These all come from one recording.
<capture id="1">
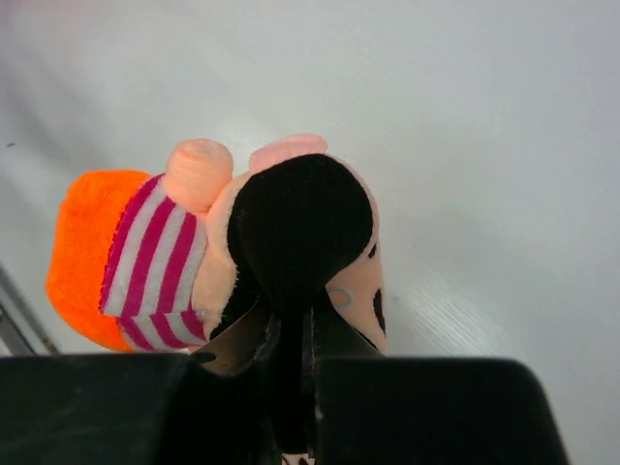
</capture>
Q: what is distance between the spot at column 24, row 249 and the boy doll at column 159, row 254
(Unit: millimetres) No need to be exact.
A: approximately 333 millimetres
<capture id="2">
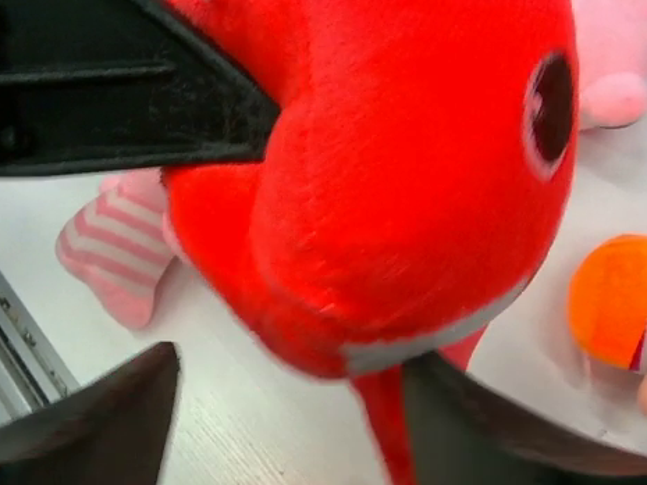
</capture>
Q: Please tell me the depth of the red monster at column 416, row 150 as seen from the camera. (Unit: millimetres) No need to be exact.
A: approximately 101 millimetres
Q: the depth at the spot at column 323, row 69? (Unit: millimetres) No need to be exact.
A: approximately 105 millimetres
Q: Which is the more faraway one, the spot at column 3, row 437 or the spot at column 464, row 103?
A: the spot at column 464, row 103
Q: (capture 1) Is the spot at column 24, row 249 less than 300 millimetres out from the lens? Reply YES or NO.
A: NO
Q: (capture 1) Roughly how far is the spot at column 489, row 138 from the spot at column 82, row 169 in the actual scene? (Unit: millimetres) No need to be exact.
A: approximately 381 millimetres
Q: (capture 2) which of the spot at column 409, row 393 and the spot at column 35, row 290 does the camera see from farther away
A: the spot at column 35, row 290
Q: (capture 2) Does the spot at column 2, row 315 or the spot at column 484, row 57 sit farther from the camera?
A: the spot at column 2, row 315
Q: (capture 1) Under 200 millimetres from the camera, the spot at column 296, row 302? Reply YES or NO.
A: YES
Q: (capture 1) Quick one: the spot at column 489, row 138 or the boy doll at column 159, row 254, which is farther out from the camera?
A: the spot at column 489, row 138
